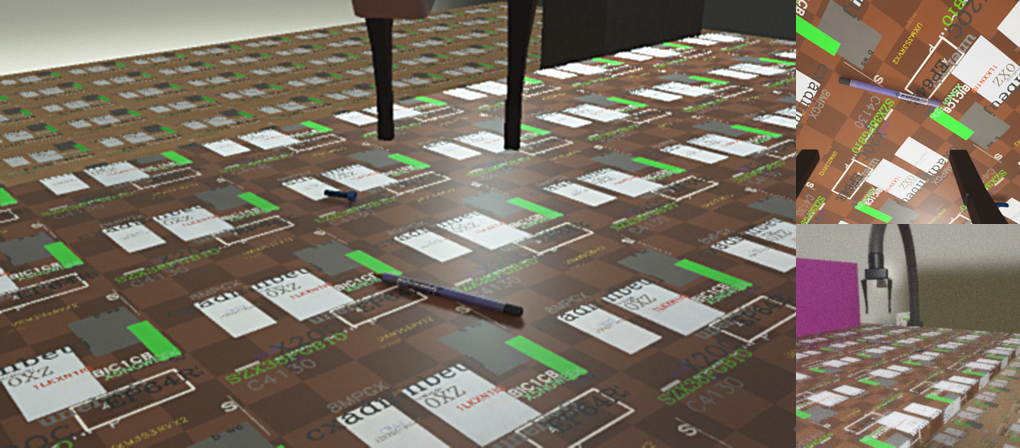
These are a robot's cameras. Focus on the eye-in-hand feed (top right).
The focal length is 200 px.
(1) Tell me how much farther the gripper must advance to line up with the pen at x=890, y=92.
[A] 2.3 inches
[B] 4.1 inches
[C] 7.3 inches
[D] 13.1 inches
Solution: [B]
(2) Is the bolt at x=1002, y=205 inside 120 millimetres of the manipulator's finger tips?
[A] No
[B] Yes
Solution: [A]
